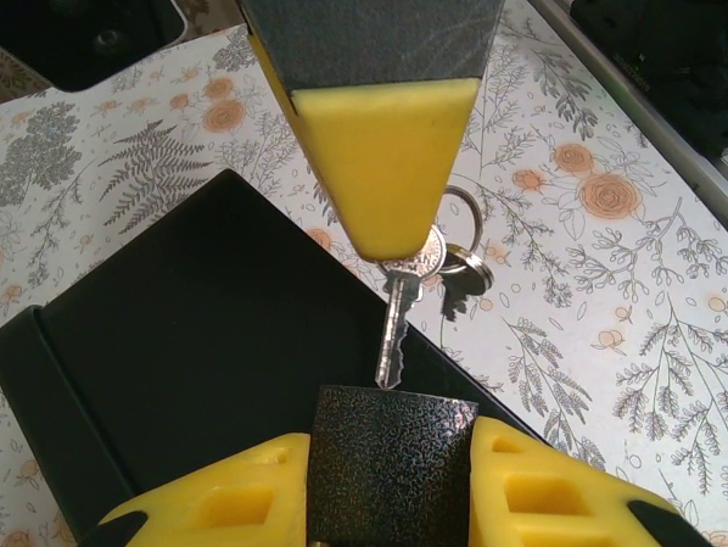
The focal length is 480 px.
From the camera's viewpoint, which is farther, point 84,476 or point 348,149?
point 84,476

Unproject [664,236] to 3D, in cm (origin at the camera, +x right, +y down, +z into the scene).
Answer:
(19.7, -2.4, 30.4)

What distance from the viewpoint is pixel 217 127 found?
16.95 inches

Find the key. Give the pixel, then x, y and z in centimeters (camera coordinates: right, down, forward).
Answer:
(397, 333), at (0.7, 1.3, 10.5)

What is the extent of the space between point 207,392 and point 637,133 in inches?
14.15

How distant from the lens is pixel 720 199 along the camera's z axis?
0.312m

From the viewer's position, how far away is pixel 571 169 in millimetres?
342

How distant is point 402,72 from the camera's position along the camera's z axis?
0.279ft

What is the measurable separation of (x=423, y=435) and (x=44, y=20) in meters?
0.129

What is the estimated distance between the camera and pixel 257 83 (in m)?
0.452

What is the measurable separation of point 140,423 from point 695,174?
1.214 feet

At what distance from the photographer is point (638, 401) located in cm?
25.8

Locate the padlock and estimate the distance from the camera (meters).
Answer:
(395, 444), 0.086 meters

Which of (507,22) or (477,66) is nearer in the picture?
(477,66)

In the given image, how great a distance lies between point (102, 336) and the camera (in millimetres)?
131

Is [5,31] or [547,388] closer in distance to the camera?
[5,31]

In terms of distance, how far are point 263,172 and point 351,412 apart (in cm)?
33.2

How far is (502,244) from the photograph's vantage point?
32.1 cm

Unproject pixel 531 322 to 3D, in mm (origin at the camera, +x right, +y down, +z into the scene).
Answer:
(104, 30, 291)
